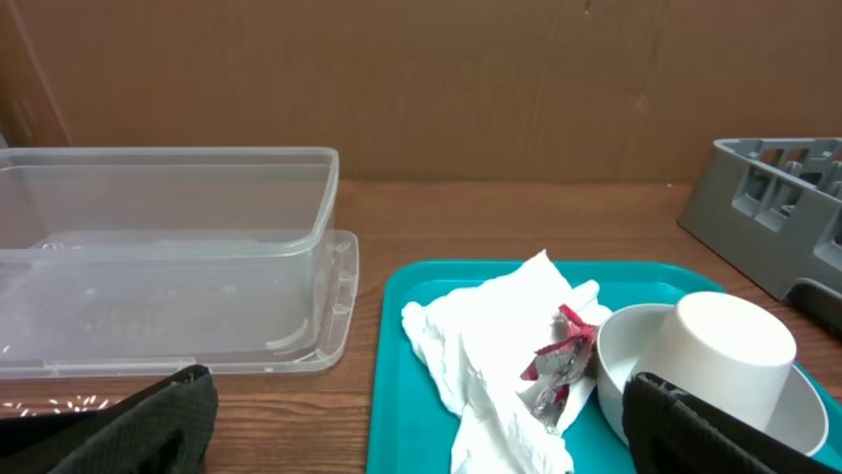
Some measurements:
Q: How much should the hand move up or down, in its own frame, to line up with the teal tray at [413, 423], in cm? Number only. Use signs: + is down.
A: 15.1
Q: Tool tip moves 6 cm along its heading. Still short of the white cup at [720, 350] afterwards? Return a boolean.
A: True
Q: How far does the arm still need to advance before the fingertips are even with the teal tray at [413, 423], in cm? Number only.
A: 12.0
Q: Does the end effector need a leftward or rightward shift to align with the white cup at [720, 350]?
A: right
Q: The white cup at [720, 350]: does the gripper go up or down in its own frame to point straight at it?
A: down
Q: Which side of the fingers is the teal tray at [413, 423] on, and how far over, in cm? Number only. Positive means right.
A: -0.6
